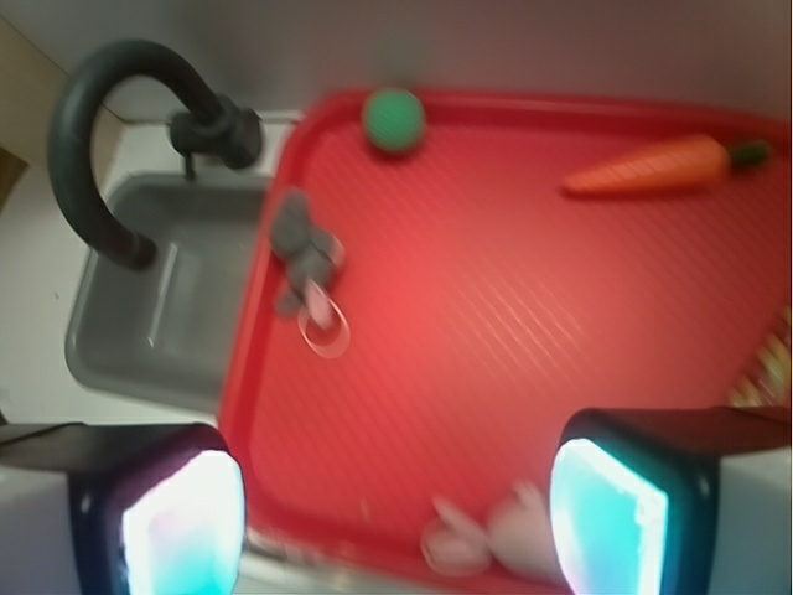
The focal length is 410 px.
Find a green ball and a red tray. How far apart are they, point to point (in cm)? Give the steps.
Green ball: at (394, 124), depth: about 29.1 cm
Red tray: at (508, 304), depth: about 27.0 cm
Difference in the image plane: about 14.9 cm
Depth difference = 29.1 - 27.0 = 2.1 cm
Total distance = sqrt(difference in the image plane^2 + depth difference^2) = sqrt(14.9^2 + 2.1^2) = 15.0 cm
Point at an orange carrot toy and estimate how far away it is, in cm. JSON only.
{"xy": [687, 161], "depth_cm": 24.7}
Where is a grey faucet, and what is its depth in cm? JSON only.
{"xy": [218, 129], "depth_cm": 30.6}
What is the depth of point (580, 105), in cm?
27.4
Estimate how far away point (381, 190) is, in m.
0.30
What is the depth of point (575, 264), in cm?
26.7
